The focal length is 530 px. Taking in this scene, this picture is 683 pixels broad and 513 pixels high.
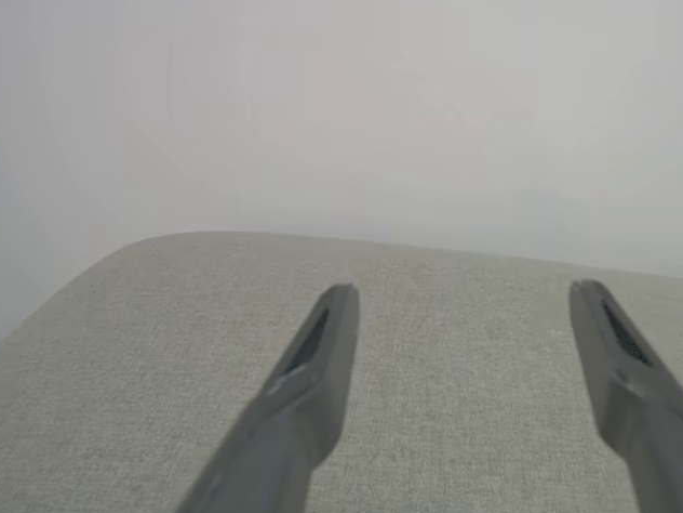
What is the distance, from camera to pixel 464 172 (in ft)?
2.045

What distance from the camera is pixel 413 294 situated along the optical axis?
1.354 ft

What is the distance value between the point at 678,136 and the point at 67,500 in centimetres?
62.8

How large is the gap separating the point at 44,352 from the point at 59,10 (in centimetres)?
41.9

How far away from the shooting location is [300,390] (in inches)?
3.35

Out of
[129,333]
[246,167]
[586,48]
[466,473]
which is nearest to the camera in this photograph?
[466,473]

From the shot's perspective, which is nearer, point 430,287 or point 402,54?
point 430,287

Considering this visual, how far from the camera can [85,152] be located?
715 millimetres

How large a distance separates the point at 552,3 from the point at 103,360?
1.634ft

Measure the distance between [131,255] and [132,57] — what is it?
0.263 m

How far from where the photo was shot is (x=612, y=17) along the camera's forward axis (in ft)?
1.611

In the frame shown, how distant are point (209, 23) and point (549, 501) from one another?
565mm

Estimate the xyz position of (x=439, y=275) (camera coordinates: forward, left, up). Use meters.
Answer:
(0.443, -0.080, -0.016)

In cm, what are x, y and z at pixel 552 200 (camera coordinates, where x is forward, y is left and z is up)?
(61.7, -25.7, 6.8)

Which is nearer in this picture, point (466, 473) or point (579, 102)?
point (466, 473)

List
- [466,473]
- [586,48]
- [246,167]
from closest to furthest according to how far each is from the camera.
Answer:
[466,473]
[586,48]
[246,167]

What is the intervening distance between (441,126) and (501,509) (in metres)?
0.446

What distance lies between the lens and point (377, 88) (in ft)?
1.945

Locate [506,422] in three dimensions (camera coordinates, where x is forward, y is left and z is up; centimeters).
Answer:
(29.1, -9.1, -9.3)

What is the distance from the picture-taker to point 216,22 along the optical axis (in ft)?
1.949

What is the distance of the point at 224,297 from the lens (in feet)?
1.399

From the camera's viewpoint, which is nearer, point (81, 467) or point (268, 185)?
point (81, 467)

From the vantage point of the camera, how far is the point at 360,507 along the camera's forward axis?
0.259 metres
